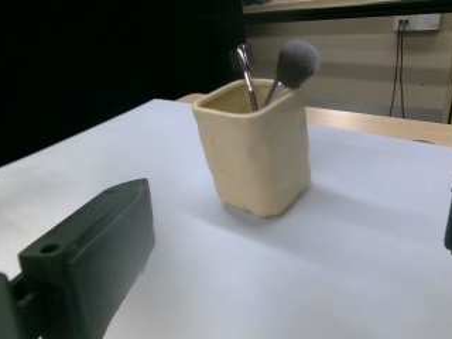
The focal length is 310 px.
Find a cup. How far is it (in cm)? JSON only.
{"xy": [253, 141], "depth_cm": 24.3}
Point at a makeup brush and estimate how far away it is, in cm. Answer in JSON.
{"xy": [298, 54], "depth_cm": 24.8}
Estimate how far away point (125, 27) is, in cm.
105.8
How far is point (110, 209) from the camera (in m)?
0.072
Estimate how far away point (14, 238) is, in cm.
32.7
